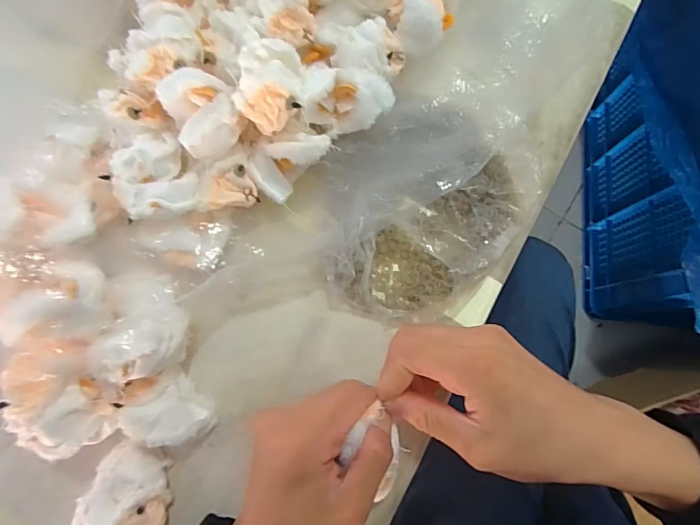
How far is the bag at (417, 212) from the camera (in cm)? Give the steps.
Edges: (413, 102), (413, 319)
True size ≈ 15.9 cm
Apparent size = 319 - 102 = 217 px
Focal length ≈ 440 px
Depth = focal length · true size / apparent size = 440 · 15.9 / 217 = 32.2 cm
